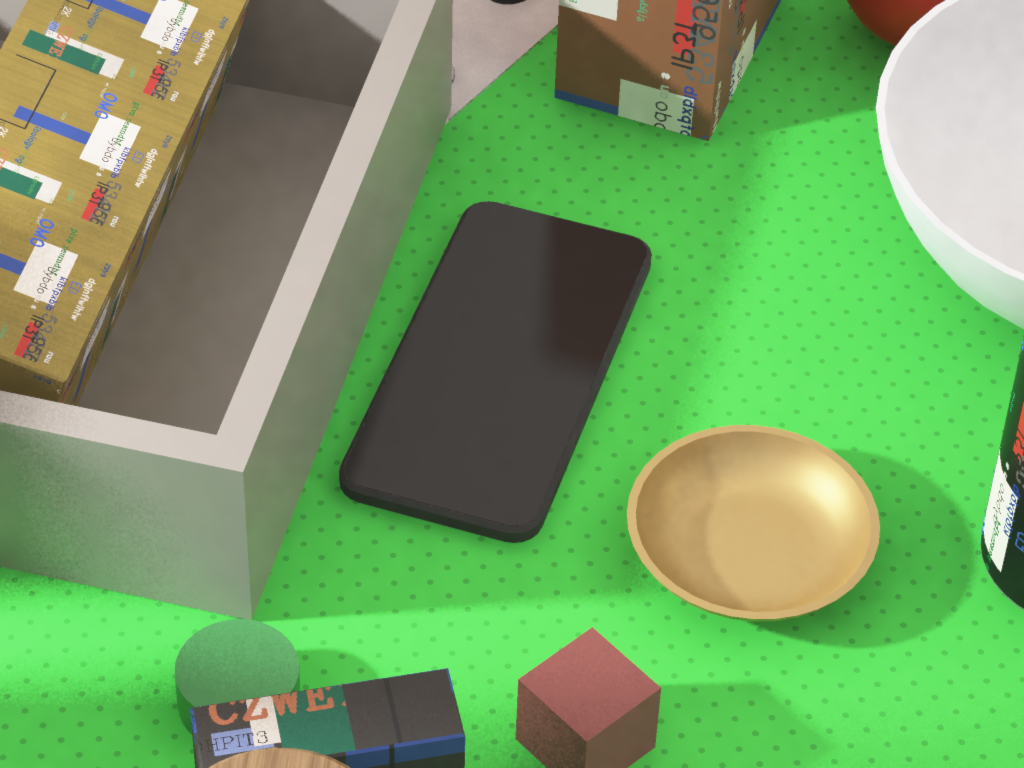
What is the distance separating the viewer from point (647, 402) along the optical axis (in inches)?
42.84

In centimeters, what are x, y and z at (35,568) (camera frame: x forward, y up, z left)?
(102.5, -6.2, 15.9)

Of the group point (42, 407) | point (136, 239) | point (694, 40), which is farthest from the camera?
point (694, 40)

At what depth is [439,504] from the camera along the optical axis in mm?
1043

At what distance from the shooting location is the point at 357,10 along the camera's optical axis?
3.760 feet

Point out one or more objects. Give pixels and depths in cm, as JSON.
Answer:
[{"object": "cap", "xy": [233, 665], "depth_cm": 98.2}, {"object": "cube", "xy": [587, 707], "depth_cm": 95.8}]

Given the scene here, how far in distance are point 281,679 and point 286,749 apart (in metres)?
0.146

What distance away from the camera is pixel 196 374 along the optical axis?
1086mm

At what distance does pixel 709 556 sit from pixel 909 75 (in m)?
0.210

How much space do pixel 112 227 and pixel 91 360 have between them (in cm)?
5.2

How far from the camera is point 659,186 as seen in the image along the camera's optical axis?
1.163m

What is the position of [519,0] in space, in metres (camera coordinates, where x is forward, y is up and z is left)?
(1.230, 0.154, -0.003)

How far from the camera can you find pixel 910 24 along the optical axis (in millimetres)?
1181

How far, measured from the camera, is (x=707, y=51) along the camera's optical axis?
1146 mm

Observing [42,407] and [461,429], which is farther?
[461,429]

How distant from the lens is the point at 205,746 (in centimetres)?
88.4

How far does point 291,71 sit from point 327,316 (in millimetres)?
170

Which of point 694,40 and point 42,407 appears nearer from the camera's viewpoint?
point 42,407
